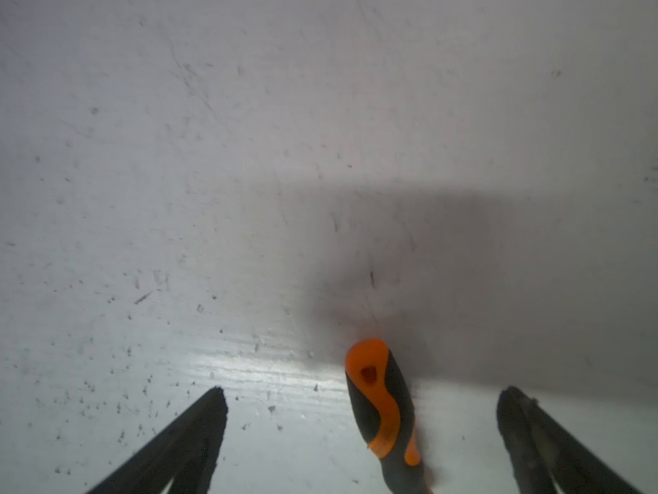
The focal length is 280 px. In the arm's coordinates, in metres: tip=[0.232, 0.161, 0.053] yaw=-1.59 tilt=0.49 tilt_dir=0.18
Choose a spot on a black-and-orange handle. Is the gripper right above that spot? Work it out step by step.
Black-and-orange handle: at (381, 401)
Where the gripper would land: (365, 376)
Offset right in the image ≈ 0.006 m
Offset up in the image ≈ -0.009 m
Image right, in the arm's axes = (cos(yaw), sin(yaw)) = (cos(-1.59), sin(-1.59)) = (-0.019, -1.000)
Image up, in the arm's axes = (-sin(yaw), cos(yaw)) = (1.000, -0.019)
Move = offset right × image right + offset up × image up = 0.006 × (-0.019, -1.000) + (-0.009) × (1.000, -0.019) = (-0.009, -0.006) m
Target = tip + move = (0.232, 0.161) + (-0.009, -0.006) = (0.223, 0.155) m
Distance to move = √((-0.009)² + (-0.006)²) = 0.011 m
Lined up (within 0.02 m)? 0.011 < 0.02, so yes
